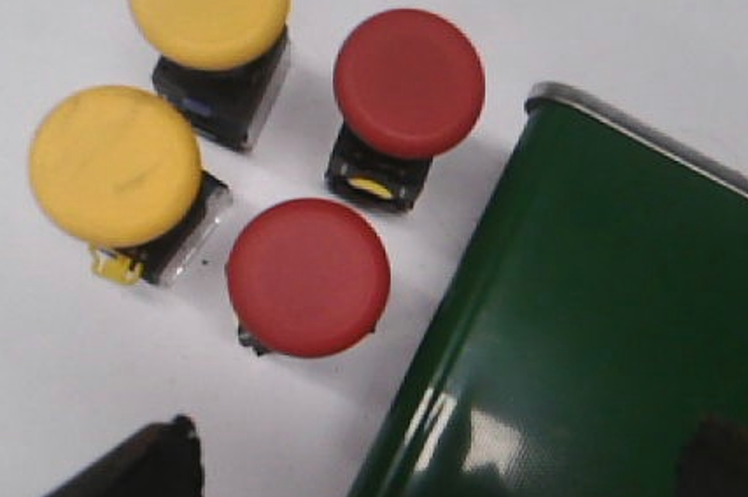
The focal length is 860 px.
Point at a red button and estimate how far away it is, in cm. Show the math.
Position in the image: (410, 84)
Edges: (335, 84), (484, 84)
Apparent size = 484 - 335 = 149 px
Physical size ≈ 3.7 cm
Distance = focal length × physical size / apparent size = 860 × 3.7 / 149 = 21.4 cm
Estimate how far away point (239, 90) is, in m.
0.242
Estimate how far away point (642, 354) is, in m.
0.220
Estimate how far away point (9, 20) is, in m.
0.273
